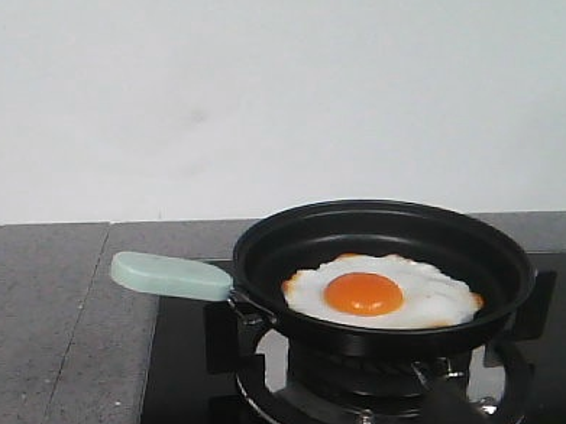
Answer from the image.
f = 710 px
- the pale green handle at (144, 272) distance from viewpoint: 34 cm
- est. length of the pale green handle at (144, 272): 6 cm
